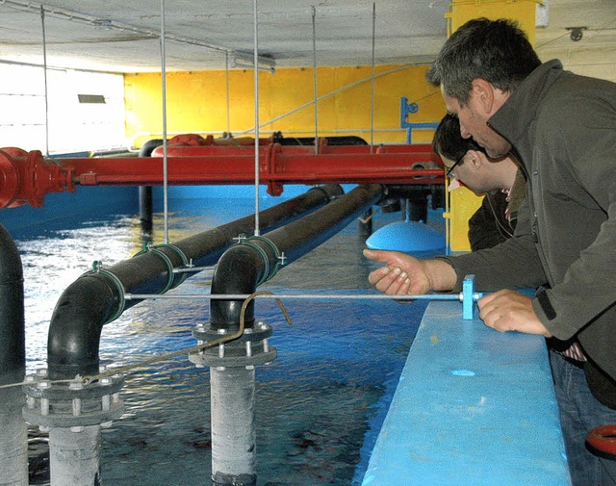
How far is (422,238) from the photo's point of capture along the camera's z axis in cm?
840

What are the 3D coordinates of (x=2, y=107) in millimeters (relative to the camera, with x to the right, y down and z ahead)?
(-4556, -2023, 12461)

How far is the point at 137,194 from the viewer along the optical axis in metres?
14.8

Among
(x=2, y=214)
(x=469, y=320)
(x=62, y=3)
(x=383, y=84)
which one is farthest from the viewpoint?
(x=383, y=84)

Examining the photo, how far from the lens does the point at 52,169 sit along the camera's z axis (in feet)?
15.7

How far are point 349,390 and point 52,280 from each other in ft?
11.9

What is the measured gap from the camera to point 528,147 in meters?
1.63

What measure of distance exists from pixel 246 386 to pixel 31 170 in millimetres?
2638

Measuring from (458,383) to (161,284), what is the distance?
1.60m

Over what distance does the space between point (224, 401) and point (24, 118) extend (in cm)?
1151

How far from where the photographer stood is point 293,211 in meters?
4.89

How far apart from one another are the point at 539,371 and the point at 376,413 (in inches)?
106

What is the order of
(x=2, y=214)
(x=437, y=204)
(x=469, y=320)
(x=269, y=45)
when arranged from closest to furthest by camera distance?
(x=469, y=320) < (x=437, y=204) < (x=269, y=45) < (x=2, y=214)

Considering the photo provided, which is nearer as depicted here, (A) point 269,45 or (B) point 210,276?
(B) point 210,276

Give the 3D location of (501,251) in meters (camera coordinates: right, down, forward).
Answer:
(0.45, 0.02, 1.94)

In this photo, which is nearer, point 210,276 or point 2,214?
point 210,276

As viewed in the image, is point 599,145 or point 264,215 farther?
point 264,215

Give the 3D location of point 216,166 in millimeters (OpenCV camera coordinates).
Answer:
(-550, -461, 5004)

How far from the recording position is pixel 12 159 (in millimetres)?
4543

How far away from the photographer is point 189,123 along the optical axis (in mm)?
15219

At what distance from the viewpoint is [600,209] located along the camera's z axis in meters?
1.56

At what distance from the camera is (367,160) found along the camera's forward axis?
506 cm

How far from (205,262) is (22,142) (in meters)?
10.1
